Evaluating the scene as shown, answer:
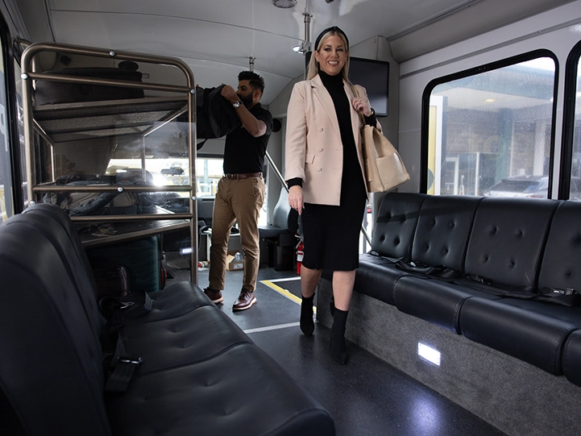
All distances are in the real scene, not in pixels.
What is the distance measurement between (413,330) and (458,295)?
398mm

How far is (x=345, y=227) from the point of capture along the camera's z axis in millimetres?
2325

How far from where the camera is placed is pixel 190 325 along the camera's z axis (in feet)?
5.36

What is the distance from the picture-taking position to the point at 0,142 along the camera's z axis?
7.89 ft

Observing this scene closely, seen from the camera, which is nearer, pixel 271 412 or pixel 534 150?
pixel 271 412

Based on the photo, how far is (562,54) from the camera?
8.36ft

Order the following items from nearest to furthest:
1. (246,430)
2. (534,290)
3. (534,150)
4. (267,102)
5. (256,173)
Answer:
(246,430)
(534,290)
(534,150)
(256,173)
(267,102)

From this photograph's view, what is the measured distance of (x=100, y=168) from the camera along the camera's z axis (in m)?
2.34

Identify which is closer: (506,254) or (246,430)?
(246,430)

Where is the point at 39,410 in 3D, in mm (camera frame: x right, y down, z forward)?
(-411, 314, 659)

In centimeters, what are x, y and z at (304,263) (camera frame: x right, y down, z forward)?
(9, 29, 252)

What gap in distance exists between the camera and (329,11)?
334 cm

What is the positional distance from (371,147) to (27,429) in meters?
2.01

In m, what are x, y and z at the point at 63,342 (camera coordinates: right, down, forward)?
(-0.39, 0.21, 0.68)

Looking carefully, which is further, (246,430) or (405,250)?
(405,250)

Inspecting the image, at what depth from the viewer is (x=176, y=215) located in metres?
2.41

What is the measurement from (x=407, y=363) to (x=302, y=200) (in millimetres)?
1074

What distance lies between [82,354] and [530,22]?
3219mm

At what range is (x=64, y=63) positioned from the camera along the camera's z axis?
7.20 feet

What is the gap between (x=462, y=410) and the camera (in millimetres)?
1880

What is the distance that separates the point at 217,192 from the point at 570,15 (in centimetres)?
270

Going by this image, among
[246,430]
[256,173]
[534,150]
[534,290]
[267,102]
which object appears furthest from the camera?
[267,102]

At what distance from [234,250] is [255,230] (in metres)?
1.79
